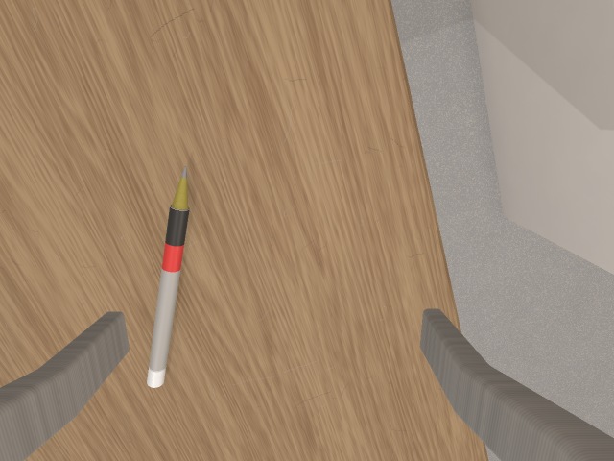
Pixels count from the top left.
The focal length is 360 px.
Prompt: depth check: the pen located at <169, 283> beyond the spot at pixel <533, 36>?
Response: no

Prompt: I'd like the distance from the camera to the spot at pixel <354, 102>. Roughly is fine.
Response: Looks like 0.18 metres.

Prompt: Give me the depth of the spot at pixel <177, 115>. Roughly is fine.
Response: The depth is 0.18 metres.

Prompt: Distance of the spot at pixel <203, 374> from the lens? Roughly is fine.
Response: About 0.23 metres from the camera.

Prompt: How far is the pen located at <169, 283> away from the spot at pixel <533, 36>? Roughly is fine.
Response: It's about 0.73 metres.

Prompt: For the log: distance between the spot at pixel <177, 115> and the spot at pixel <526, 344>? Roughly is fine.
Response: Roughly 1.20 metres in a straight line.

Prompt: Report the depth value at the spot at pixel <598, 342>. Roughly is fine.
Response: That's 1.05 metres.

Prompt: distance camera the spot at pixel <568, 373>
Roughly is fine.
Response: Estimated at 1.08 metres.

